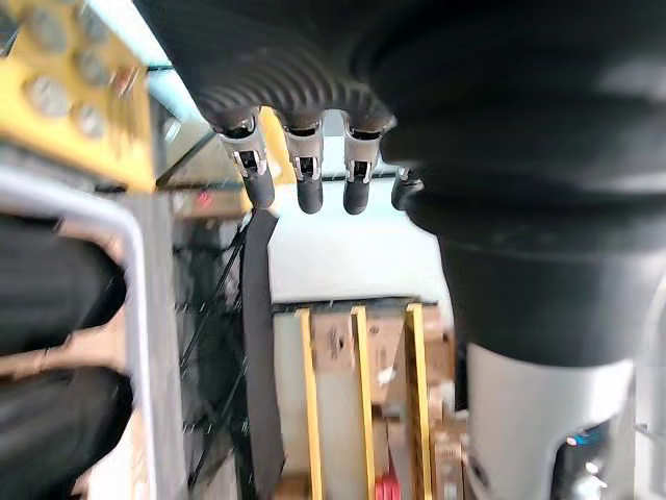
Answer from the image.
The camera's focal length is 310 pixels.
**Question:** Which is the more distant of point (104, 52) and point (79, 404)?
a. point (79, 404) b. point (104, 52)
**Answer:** b

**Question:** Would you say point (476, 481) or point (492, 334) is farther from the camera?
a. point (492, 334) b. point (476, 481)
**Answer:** b

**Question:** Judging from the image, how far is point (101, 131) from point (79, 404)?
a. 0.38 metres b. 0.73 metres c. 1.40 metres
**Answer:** b

